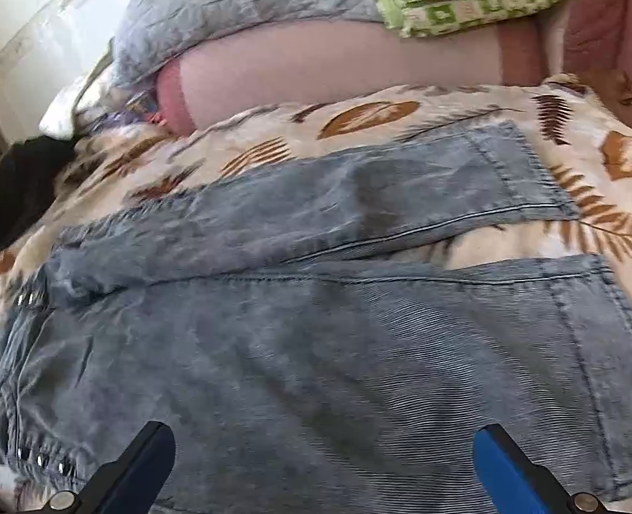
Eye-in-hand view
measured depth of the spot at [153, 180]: 0.529m
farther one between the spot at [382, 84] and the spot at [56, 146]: the spot at [56, 146]
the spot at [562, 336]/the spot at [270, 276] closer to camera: the spot at [562, 336]
